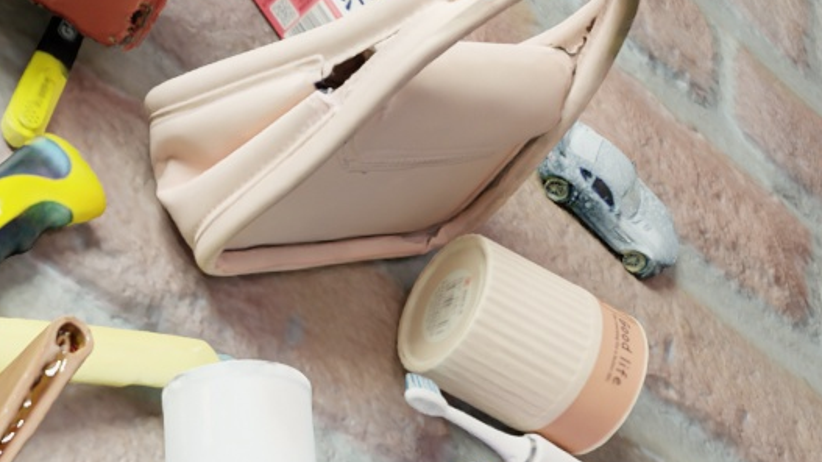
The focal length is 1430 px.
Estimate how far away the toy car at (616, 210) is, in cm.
90.2
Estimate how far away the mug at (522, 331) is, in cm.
75.5
